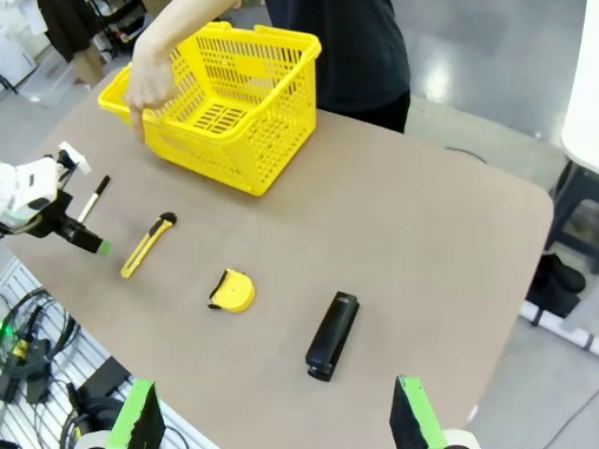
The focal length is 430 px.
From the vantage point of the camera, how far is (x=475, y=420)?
1.274 metres

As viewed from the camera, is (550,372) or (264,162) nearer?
(264,162)

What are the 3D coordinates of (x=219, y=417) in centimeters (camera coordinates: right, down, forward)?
(-10.7, 26.6, 53.9)

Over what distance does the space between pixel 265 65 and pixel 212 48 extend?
12.6 centimetres

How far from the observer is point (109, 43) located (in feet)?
9.475

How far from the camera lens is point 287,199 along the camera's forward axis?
72.2 cm

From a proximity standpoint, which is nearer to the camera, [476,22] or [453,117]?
[453,117]

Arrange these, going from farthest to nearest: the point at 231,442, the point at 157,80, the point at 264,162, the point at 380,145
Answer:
the point at 380,145 → the point at 264,162 → the point at 157,80 → the point at 231,442

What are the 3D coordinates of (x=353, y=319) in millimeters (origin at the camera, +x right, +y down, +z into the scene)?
(72, 126, 556)

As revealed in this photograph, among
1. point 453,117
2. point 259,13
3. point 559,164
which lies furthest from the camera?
point 259,13

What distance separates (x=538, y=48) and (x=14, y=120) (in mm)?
3982

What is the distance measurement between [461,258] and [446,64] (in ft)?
6.513

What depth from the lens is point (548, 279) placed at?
1353 millimetres

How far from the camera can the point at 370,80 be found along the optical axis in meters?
0.897

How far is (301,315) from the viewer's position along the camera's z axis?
0.602 metres

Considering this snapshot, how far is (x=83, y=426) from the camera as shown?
659mm

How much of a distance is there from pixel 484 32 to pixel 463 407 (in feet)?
8.384

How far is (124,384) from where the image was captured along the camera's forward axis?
29.39 inches

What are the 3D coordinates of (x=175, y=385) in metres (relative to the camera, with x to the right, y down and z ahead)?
(-0.181, 0.236, 0.578)

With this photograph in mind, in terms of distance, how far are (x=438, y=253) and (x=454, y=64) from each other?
199.1 centimetres

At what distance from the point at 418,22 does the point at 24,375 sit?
276.9 centimetres

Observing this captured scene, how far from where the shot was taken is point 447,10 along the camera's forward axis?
8.361 ft
